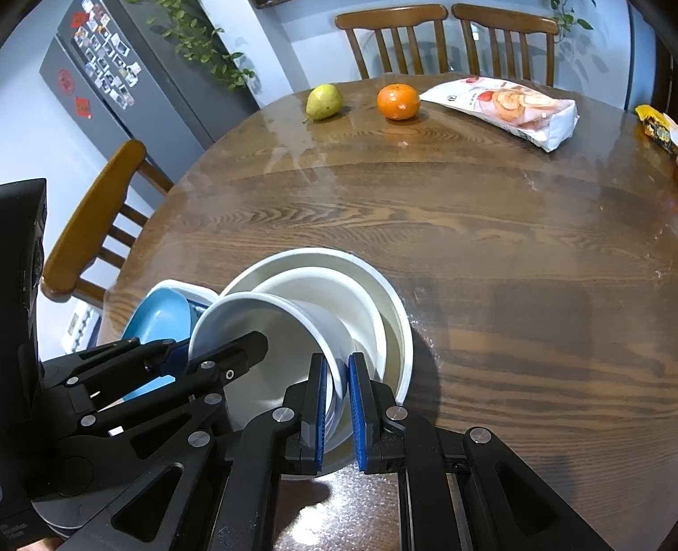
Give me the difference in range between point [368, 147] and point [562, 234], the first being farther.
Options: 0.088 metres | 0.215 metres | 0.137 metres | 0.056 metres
0.137 metres
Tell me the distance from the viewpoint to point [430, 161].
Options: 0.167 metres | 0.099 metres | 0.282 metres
0.282 metres
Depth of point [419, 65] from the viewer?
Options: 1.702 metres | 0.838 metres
0.838 metres
